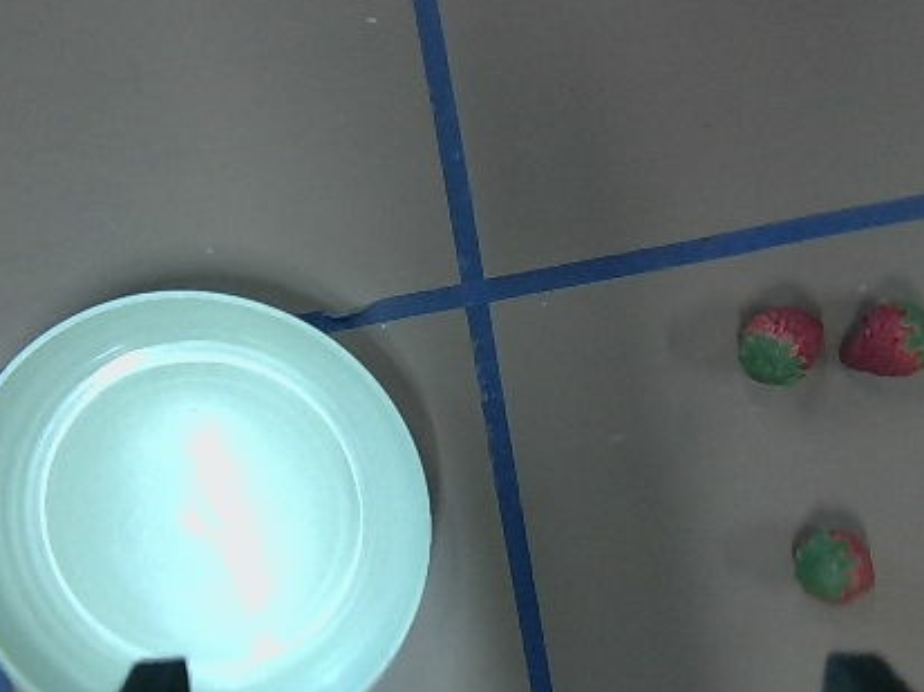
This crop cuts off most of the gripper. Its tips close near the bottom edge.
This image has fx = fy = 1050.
To line the gripper up with the strawberry at pixel [891, 341], it should move 17 centimetres to the right and 2 centimetres up.
Ignoring sideways offset, the pale mint plate at pixel [191, 482] is ahead of the fingertips along the approach axis by 28 centimetres.
To be in line with the pale mint plate at pixel [191, 482], the fingertips should slide 12 centimetres to the left.
The approach-axis offset between the TCP and the strawberry at pixel [891, 341] is 28 centimetres.
